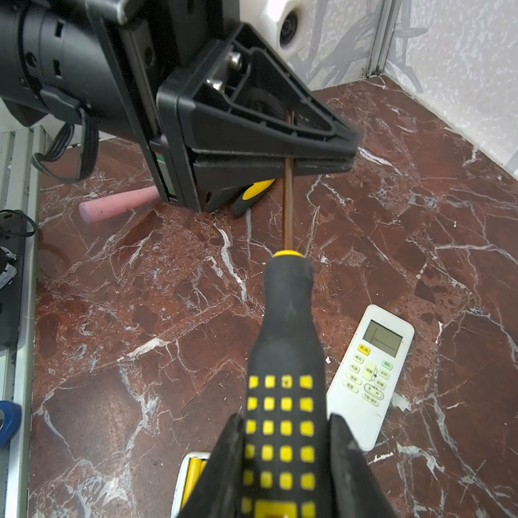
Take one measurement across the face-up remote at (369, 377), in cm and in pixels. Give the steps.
Physical size ≈ 5.6 cm
Opposite edges: (339, 366), (395, 387)
Size in the image = √((395 - 339)² + (387 - 366)²) = 60 px
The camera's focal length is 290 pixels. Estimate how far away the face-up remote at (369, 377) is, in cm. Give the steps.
Depth = focal length · physical size / size in the image = 290 · 5.6 / 60 = 27.1 cm
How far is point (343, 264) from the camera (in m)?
0.380
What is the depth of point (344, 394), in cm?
27.9
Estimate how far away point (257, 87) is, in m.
0.152
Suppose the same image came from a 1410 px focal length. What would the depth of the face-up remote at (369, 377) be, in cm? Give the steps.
Depth = focal length · physical size / size in the image = 1410 · 5.6 / 60 = 131.6 cm
